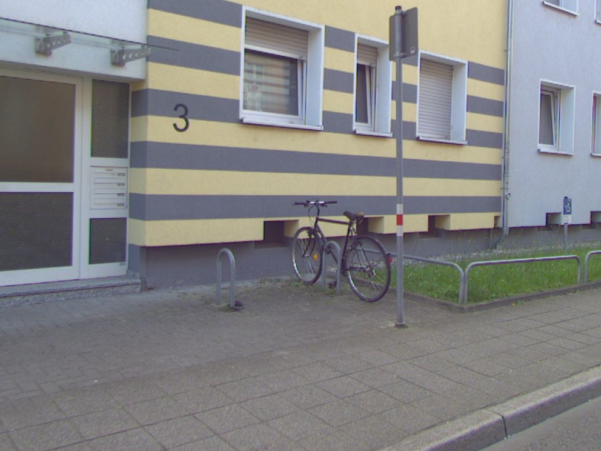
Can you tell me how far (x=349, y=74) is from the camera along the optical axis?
828cm

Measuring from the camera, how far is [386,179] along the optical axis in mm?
8924

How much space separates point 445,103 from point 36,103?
20.6ft

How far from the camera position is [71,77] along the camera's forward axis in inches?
255

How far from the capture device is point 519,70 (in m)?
10.8

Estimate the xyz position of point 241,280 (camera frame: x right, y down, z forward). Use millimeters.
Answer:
(-706, 639, 7388)

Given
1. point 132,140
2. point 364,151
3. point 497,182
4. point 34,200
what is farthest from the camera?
point 497,182

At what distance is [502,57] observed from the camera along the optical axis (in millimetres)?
10463

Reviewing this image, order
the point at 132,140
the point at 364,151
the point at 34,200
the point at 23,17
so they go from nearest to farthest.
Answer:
the point at 23,17
the point at 34,200
the point at 132,140
the point at 364,151

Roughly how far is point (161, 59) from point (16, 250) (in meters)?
2.40

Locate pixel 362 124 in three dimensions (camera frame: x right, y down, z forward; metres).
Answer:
(0.95, -1.46, 8.95)

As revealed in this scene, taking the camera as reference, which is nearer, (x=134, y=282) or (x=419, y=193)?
(x=134, y=282)

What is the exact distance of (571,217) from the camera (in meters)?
11.2

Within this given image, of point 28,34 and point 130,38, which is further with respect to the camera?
point 130,38

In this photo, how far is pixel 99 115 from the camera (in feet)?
22.1

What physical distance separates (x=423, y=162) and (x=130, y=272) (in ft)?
15.6

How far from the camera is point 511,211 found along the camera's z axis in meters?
10.9

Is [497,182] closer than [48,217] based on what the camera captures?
No

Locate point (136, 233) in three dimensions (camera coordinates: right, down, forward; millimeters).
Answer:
(-1818, 82, 6854)

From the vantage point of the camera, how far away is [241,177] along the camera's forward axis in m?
7.36

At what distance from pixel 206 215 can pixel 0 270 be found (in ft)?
7.02

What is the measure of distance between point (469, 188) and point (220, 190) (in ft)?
16.0

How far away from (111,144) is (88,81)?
0.69m
